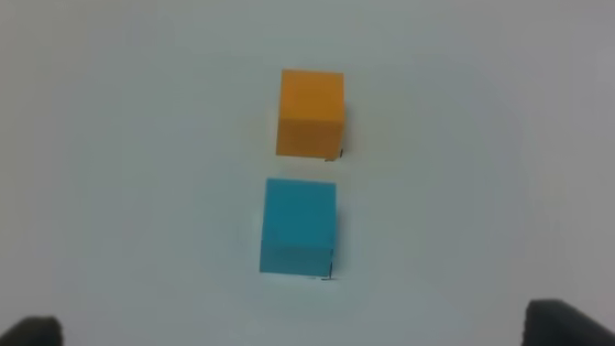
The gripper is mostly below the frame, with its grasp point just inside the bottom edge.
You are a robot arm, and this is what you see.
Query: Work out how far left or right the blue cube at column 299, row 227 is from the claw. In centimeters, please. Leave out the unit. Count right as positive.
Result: +2.3
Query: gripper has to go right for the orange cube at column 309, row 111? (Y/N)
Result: Y
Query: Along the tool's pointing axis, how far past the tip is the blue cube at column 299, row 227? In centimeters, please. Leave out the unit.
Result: 22.6
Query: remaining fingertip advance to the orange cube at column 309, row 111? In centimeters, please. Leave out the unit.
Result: 29.3
